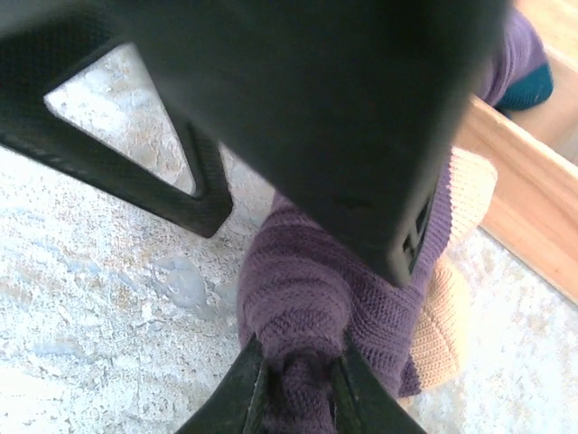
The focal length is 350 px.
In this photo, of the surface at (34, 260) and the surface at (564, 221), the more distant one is the surface at (564, 221).
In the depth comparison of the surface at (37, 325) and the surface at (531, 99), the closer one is the surface at (37, 325).
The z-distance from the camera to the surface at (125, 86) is 17.5 cm.
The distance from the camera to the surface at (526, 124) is 22.7 cm.
